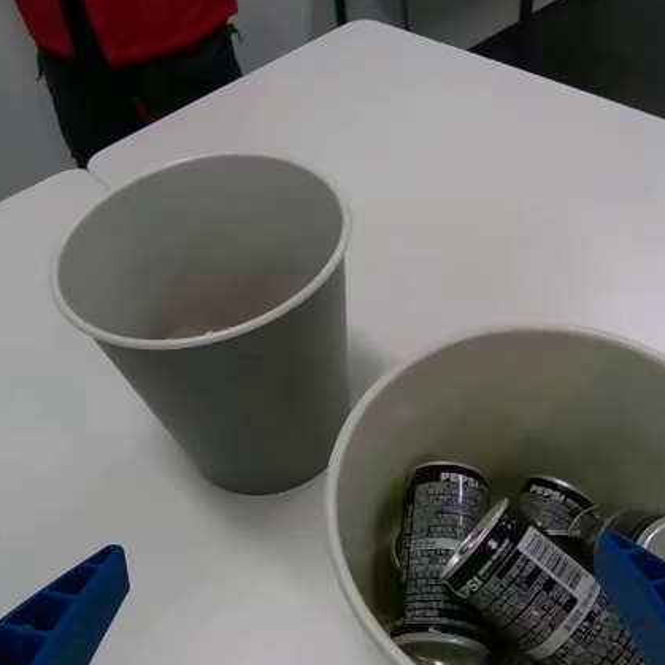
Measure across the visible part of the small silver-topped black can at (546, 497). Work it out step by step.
Physical size ≈ 4.1 cm
Opposite edges: (525, 480), (573, 519)
Size in the image = √((573 − 525)² + (519 − 480)²) = 62 px
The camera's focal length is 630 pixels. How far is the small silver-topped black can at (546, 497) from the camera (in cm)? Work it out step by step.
Distance from the camera = focal length × physical size ÷ size in the image = 630 × 4.1 ÷ 62 = 41.7 cm
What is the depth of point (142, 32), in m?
1.220
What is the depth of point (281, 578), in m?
0.504
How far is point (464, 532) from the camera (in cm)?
34.3
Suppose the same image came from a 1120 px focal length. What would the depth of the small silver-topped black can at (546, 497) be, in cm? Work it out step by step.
Distance from the camera = focal length × physical size ÷ size in the image = 1120 × 4.1 ÷ 62 = 74.1 cm
